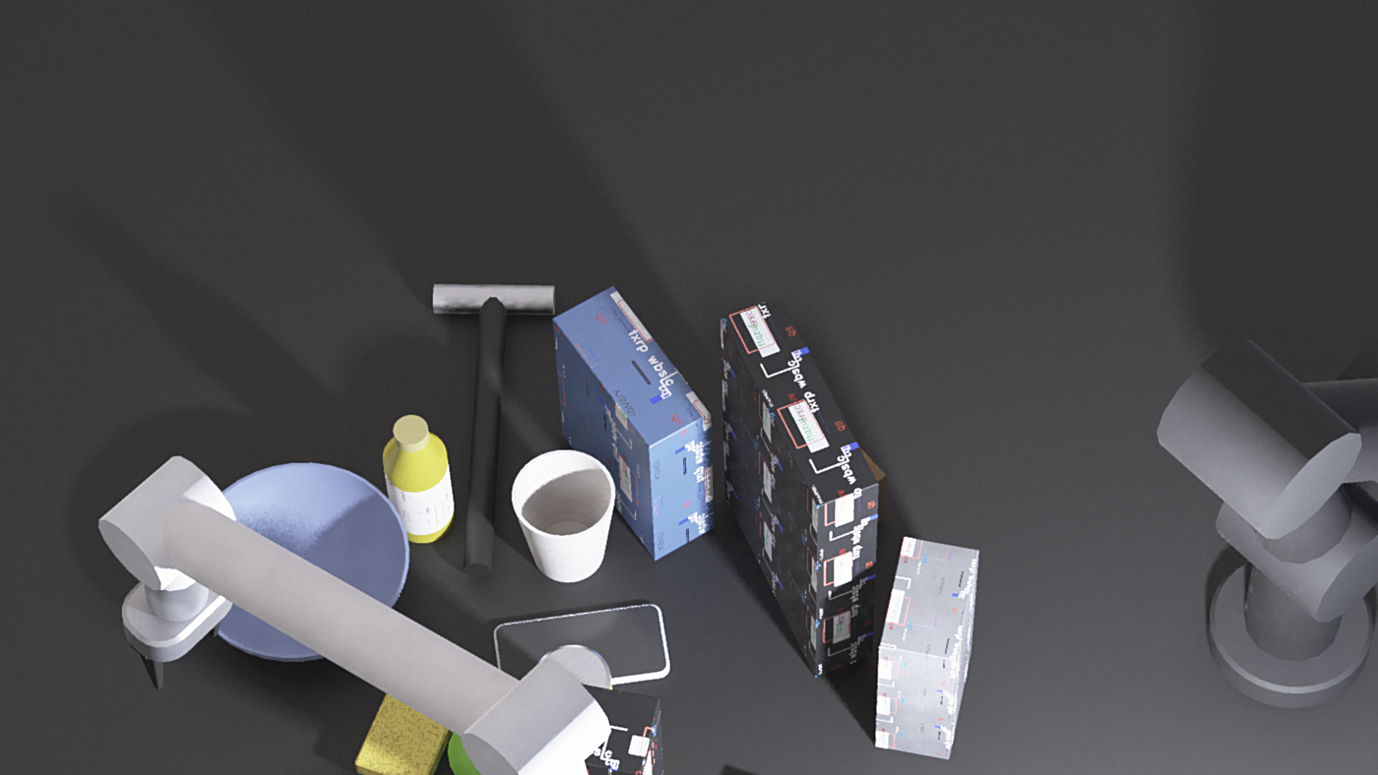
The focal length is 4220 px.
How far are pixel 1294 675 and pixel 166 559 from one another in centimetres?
104.2

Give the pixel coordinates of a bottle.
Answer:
(418, 480)

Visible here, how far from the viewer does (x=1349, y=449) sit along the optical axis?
3.259m

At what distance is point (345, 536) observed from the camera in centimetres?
375.0

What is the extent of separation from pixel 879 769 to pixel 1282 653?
1.183ft

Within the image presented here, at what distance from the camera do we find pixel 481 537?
3729mm

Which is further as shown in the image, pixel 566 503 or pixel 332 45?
pixel 332 45

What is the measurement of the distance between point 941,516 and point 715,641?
9.34 inches

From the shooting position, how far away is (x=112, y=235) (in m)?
3.938

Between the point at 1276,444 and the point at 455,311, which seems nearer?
the point at 1276,444

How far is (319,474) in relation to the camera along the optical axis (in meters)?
3.744

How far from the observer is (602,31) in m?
4.052

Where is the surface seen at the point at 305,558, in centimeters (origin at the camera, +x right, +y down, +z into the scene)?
(-34.0, 15.2, 374.5)

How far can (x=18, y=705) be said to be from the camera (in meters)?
3.677

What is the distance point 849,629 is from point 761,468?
0.166 meters

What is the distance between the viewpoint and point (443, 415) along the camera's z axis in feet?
12.553

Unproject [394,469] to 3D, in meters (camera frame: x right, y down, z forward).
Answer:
(-0.256, 0.071, 3.668)

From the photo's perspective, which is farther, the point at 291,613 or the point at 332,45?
the point at 332,45
